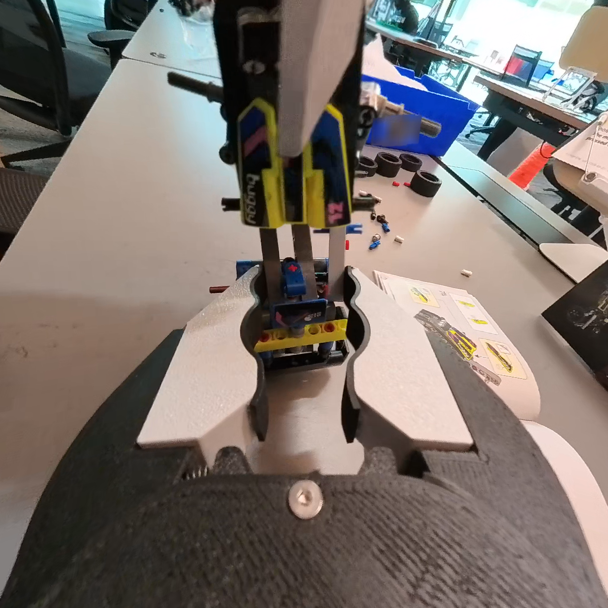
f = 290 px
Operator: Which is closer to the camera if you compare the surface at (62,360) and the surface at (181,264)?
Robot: the surface at (62,360)
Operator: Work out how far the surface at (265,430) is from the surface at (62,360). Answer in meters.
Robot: 0.120 meters
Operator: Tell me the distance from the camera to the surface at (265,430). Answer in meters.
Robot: 0.162 meters
